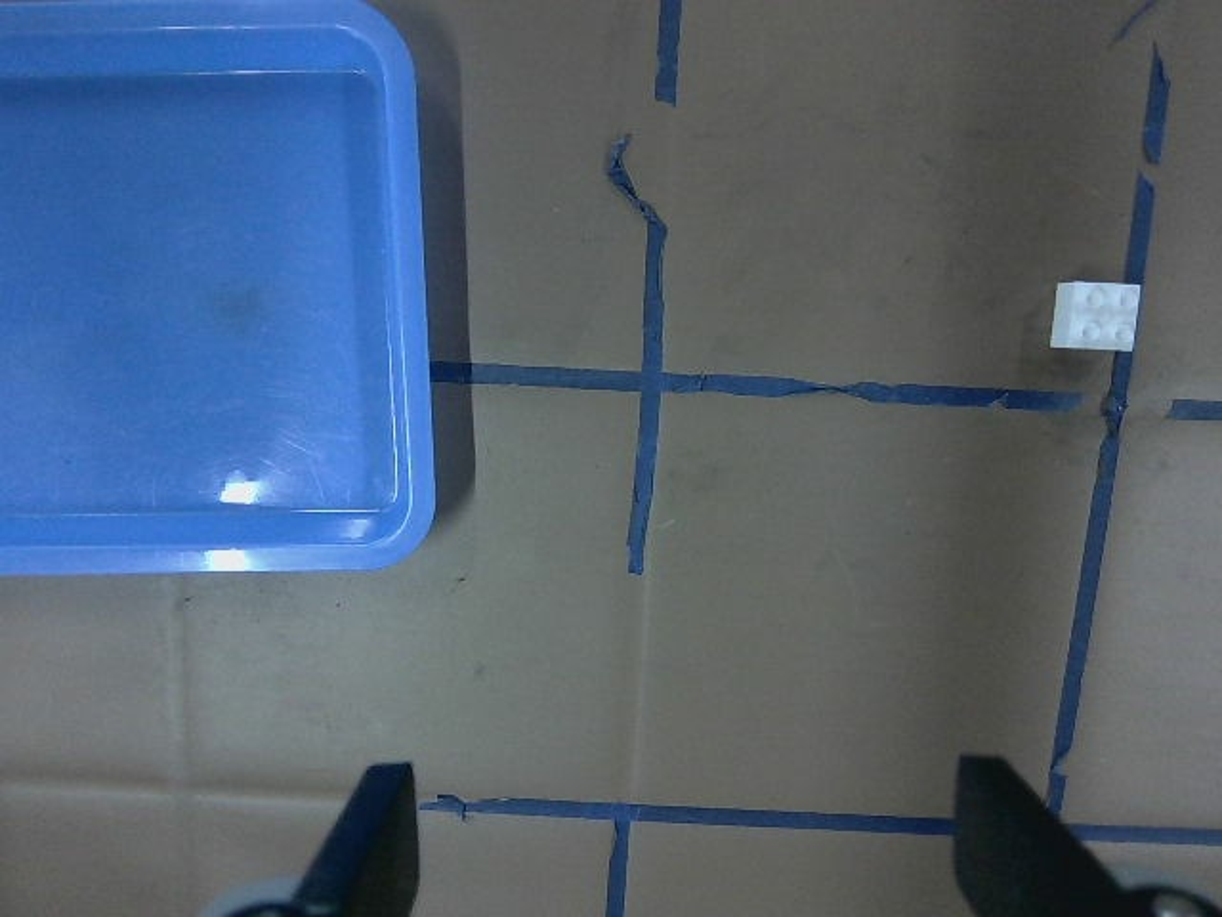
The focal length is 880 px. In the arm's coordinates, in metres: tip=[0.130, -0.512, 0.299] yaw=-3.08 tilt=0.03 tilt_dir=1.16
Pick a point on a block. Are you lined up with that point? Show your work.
Block: at (1096, 314)
Where the gripper would land: (646, 503)
Gap right in the picture ≈ 0.217 m
Gap up in the picture ≈ 0.094 m
Picture right, in the arm's axes = (cos(yaw), sin(yaw)) = (cos(-3.08), sin(-3.08)) = (-0.998, -0.062)
Picture up, in the arm's axes = (-sin(yaw), cos(yaw)) = (0.062, -0.998)
Move = gap right × picture right + gap up × picture up = 0.217 × (-0.998, -0.062) + 0.094 × (0.062, -0.998) = (-0.211, -0.107) m
Goal = tip + move = (0.130, -0.512) + (-0.211, -0.107) = (-0.081, -0.619) m
Distance to move = √((-0.211)² + (-0.107)²) = 0.237 m
Lined up (within 0.02 m)? 0.237 ≥ 0.02, so no
